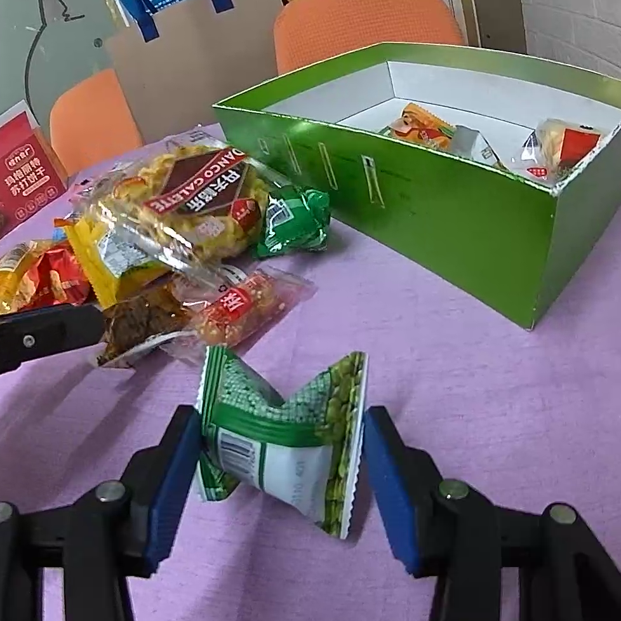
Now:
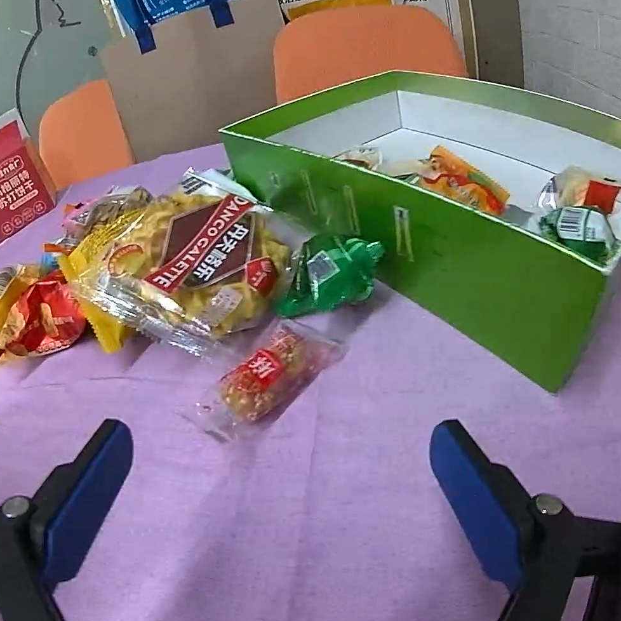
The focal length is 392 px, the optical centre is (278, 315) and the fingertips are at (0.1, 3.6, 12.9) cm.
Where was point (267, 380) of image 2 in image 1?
[236, 314]
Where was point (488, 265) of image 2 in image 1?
[452, 205]
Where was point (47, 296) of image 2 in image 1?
[56, 263]
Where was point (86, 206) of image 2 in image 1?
[91, 182]
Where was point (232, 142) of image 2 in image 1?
[226, 116]
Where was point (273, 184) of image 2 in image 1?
[263, 151]
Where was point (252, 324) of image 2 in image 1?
[231, 253]
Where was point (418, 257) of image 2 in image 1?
[389, 203]
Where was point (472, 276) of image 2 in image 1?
[437, 216]
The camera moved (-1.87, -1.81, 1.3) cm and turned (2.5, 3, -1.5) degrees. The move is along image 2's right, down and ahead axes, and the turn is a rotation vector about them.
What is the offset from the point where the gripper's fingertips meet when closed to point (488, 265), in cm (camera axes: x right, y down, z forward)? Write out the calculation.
In image 1: (452, 205)
Lens distortion: too large to triangulate
Depth by eye ≈ 13.4 cm
Right of the camera ≈ 8.1 cm
Down from the camera ≈ -2.0 cm
From the fingertips = (right, down, depth) - fingertips = (8.1, -2.0, 13.4) - (0.1, 3.6, 12.9) = (8.0, -5.6, 0.5) cm
Between the fingers? no
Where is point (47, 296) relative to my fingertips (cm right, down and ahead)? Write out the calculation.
In image 1: (56, 263)
Lens distortion: too large to triangulate
Depth by eye ≈ 22.3 cm
Right of the camera ≈ -15.0 cm
Down from the camera ≈ -1.3 cm
From the fingertips = (right, down, depth) - fingertips = (-15.0, -1.3, 22.3) - (0.1, 3.6, 12.9) = (-15.1, -4.9, 9.4) cm
Between the fingers? no
